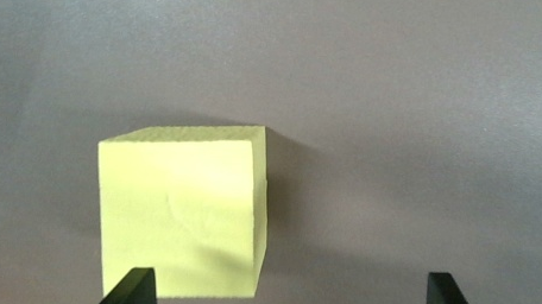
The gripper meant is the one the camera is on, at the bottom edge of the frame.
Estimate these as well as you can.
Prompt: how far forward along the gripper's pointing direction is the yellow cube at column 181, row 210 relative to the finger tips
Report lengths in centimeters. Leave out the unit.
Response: 1.8

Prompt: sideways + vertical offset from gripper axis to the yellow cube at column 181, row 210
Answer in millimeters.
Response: left by 44, up by 26

